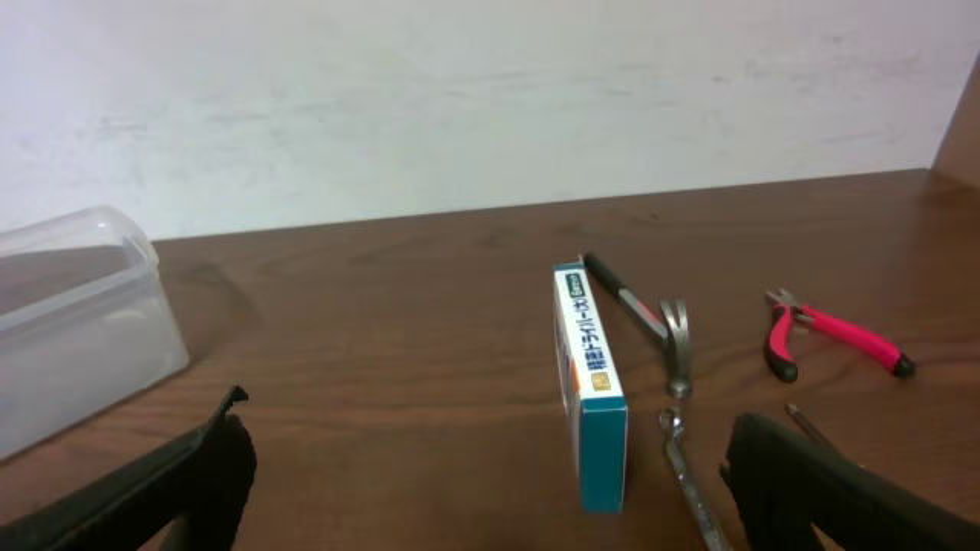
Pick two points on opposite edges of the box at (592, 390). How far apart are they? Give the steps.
Real size ≈ 14.6 cm
Edges: (569, 263), (614, 511)
Size in the image = sqrt((614 - 569)^2 + (511 - 263)^2) = 252 px
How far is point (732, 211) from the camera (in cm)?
55.1
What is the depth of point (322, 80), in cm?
53.7
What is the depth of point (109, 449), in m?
0.328
